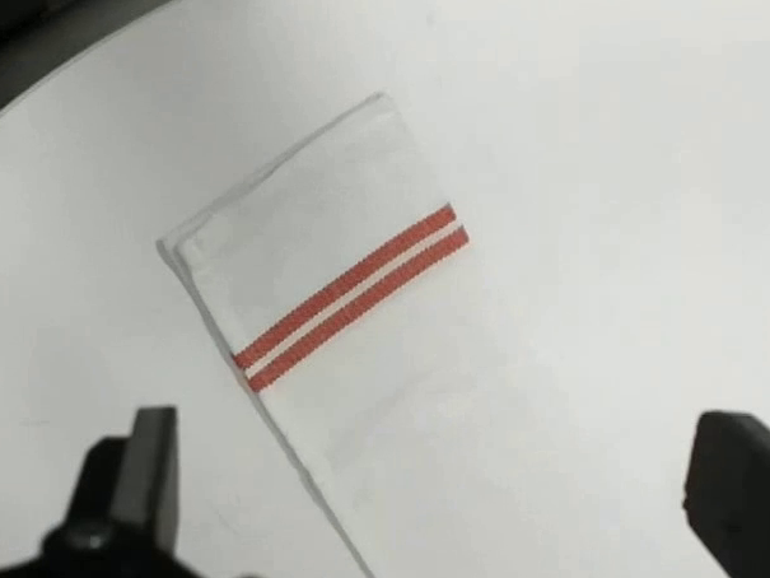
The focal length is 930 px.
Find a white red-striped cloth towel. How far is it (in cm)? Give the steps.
Pixel: (323, 261)
Opposite edges: (269, 165), (506, 547)
Span in the image = √((506 - 269)² + (547 - 165)²) = 450 px
Actual span ≈ 25.4 cm
Depth = focal length × actual span / span in the image = 930 × 25.4 / 450 = 52.5 cm
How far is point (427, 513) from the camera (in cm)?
52.5
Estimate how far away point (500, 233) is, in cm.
53.8
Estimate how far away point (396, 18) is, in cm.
51.3
